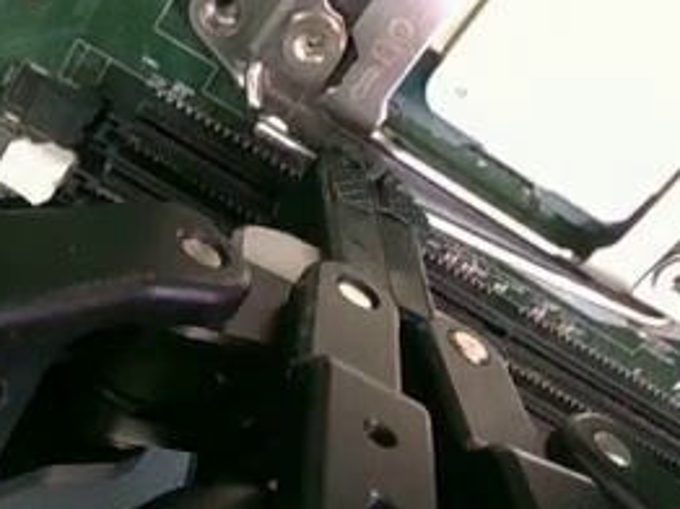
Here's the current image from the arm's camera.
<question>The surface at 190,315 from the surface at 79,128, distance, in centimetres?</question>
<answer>Around 4.6 cm</answer>
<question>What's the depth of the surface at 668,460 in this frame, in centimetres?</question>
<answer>Around 18.8 cm</answer>
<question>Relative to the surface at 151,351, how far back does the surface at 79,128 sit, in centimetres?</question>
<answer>Around 3.3 cm</answer>
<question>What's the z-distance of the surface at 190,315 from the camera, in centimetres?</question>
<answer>Around 10.5 cm</answer>
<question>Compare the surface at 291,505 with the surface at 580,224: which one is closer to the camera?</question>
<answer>The surface at 291,505</answer>
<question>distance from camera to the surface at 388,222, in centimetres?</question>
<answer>Around 14.2 cm</answer>
